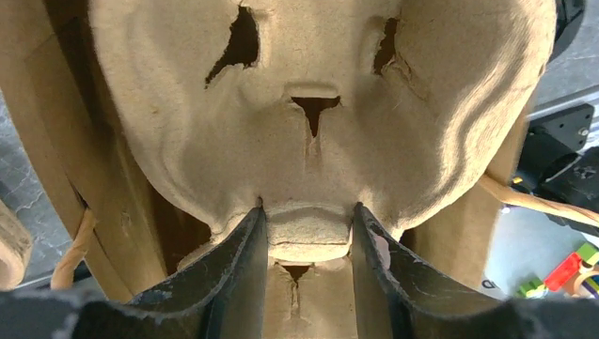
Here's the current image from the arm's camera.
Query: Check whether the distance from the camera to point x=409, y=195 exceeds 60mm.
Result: Yes
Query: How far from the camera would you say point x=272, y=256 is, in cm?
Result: 16.1cm
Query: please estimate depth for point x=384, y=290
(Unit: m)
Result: 0.077m
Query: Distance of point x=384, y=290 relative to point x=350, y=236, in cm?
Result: 7.5cm
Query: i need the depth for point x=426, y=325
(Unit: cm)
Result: 5.1cm
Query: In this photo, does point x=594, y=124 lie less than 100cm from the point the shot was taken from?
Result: Yes
